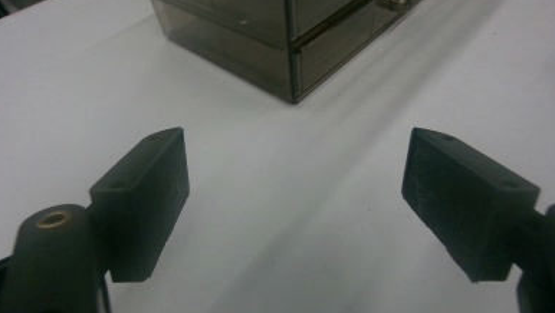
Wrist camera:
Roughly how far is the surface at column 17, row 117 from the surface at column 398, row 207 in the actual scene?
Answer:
23.2 centimetres
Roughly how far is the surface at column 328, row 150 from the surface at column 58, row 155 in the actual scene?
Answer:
14.8 centimetres
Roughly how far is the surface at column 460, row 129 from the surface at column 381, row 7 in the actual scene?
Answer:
9.4 centimetres
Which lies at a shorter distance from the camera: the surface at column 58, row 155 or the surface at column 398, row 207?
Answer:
the surface at column 398, row 207
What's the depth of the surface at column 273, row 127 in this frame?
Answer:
17.2 centimetres
